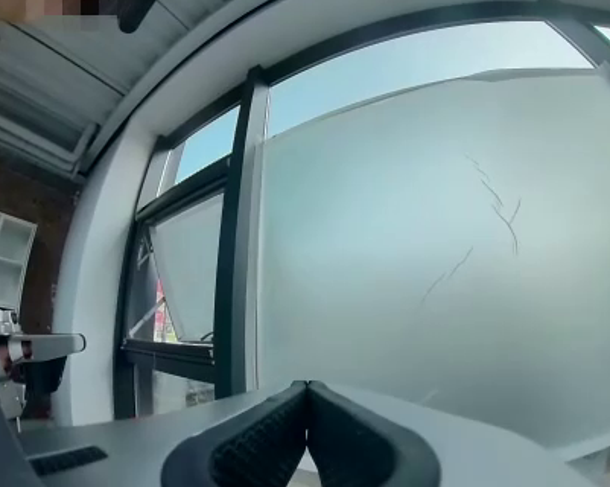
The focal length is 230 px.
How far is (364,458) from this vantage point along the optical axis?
0.190 ft

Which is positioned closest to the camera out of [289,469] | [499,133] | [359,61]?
[289,469]

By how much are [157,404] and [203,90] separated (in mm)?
1908

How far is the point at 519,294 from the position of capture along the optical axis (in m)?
0.438

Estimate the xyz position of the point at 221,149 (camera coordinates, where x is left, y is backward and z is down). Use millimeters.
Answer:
(493, -1290, -561)

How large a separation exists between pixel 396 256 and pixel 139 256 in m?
1.450

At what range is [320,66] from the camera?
1122 millimetres

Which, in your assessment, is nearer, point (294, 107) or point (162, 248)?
point (294, 107)

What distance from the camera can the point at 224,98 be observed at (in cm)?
138.5

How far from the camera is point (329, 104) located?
3.176 ft

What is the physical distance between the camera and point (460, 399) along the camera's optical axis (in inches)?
16.62

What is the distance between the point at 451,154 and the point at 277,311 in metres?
0.758

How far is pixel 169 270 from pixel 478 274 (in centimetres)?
137.7

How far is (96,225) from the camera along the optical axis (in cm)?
110.4

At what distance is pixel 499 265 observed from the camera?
1.588 ft

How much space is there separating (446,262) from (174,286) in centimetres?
121.7

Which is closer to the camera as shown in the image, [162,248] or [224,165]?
[224,165]

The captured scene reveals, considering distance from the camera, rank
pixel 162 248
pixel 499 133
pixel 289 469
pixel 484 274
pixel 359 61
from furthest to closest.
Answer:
pixel 162 248 > pixel 359 61 > pixel 499 133 > pixel 484 274 > pixel 289 469

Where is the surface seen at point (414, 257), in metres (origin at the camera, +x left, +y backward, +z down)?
(-0.301, -0.597, 0.036)

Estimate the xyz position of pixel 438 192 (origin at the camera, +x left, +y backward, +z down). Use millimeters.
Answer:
(-392, -621, -156)

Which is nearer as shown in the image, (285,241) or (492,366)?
(492,366)

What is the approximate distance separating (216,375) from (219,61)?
160.6cm

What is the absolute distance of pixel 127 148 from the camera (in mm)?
1355
